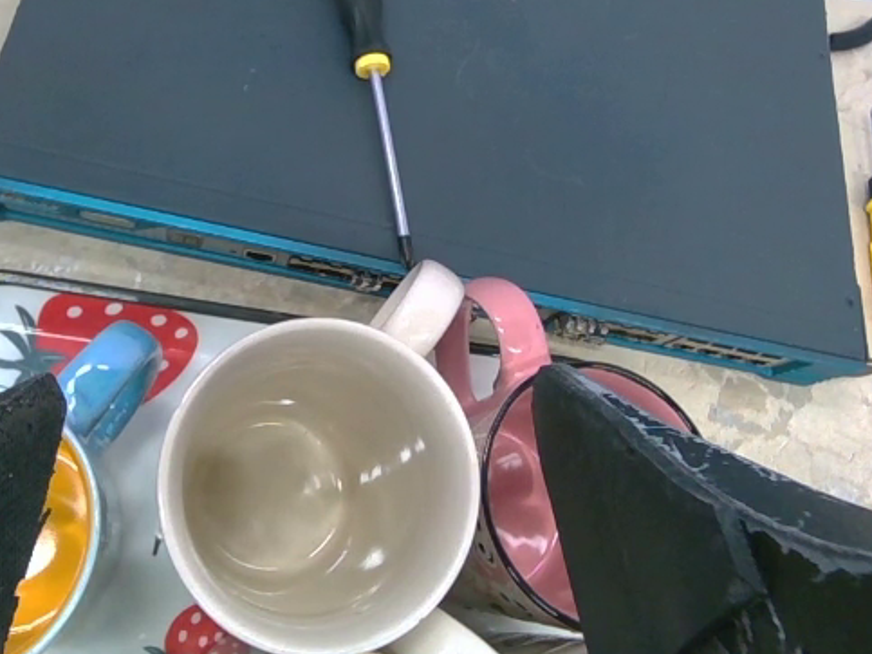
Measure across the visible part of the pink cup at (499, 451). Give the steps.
Real size ≈ 11.3 cm
Endpoints: (481, 278), (517, 616)
Size in the image = sqrt((517 - 481)^2 + (616 - 278)^2) = 340 px
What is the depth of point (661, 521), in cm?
9.2
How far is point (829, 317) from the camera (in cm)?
38.9
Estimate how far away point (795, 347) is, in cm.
38.1
